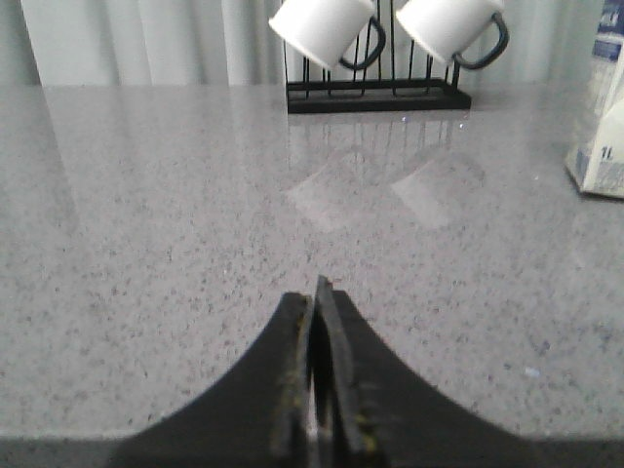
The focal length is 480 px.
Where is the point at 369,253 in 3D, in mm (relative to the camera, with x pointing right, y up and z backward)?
(33, -24, -283)

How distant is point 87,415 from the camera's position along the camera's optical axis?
0.590ft

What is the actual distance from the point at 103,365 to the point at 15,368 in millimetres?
37

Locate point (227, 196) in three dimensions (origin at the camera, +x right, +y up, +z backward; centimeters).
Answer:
(-6.4, 1.2, -36.0)

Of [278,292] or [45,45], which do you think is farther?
[45,45]

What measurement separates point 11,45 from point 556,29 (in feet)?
2.685

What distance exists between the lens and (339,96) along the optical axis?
2.130 ft

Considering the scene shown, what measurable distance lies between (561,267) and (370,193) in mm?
141

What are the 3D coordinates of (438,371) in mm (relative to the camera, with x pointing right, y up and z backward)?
(51, -65, -197)

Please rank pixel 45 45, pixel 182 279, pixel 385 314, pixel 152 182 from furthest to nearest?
1. pixel 45 45
2. pixel 152 182
3. pixel 182 279
4. pixel 385 314

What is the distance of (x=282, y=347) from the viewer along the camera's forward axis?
0.291 feet

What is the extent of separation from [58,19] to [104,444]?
0.702 m

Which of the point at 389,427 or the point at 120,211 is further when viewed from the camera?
the point at 120,211

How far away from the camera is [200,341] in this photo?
0.708 feet

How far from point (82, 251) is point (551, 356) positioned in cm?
25.7

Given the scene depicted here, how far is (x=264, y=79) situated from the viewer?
750 millimetres

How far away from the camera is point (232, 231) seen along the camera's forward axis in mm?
309

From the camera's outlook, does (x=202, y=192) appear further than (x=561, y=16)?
No

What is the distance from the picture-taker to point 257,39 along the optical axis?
72.6cm

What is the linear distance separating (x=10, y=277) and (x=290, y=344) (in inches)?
9.40

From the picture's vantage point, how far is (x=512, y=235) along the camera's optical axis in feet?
0.984

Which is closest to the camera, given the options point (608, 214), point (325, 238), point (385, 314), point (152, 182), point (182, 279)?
point (385, 314)

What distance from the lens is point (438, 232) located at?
0.998ft
